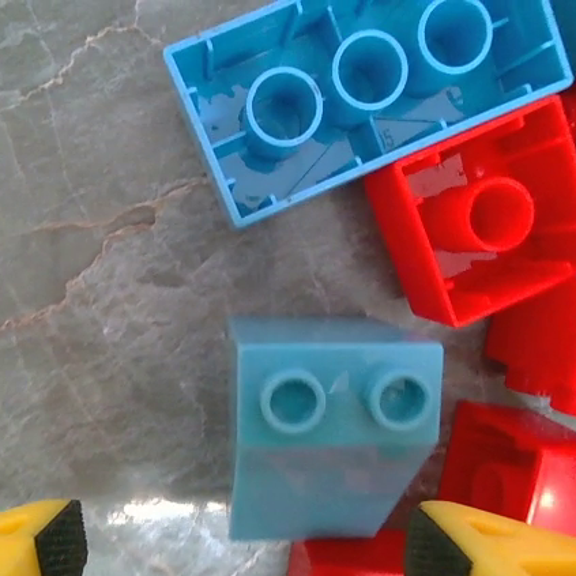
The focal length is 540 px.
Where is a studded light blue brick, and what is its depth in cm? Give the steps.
Pixel: (337, 395)
Edges: (233, 428), (437, 428)
Size in the image = 437 - 233 = 204 px
Physical size ≈ 3.2 cm
Depth = focal length · physical size / size in the image = 540 · 3.2 / 204 = 8.5 cm
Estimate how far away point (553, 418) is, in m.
0.12
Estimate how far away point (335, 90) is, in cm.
9.1
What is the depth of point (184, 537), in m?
0.12
